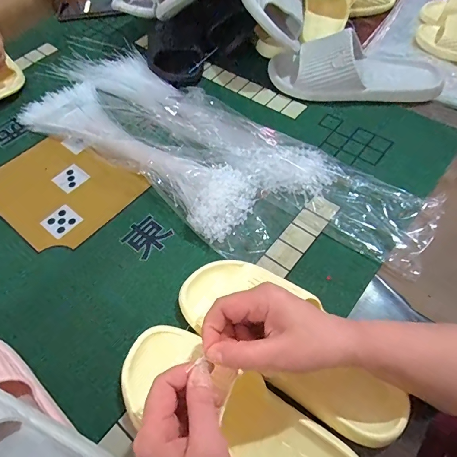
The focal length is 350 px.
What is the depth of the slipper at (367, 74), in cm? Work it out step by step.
Edge pixels: (268, 70), (439, 72)
Actual size across the view: about 28.3 cm
Size in pixels = sqrt((439 - 268)^2 + (72 - 70)^2) = 171 px
Depth = focal length * actual size / size in pixels = 350 * 28.3 / 171 = 57.9 cm
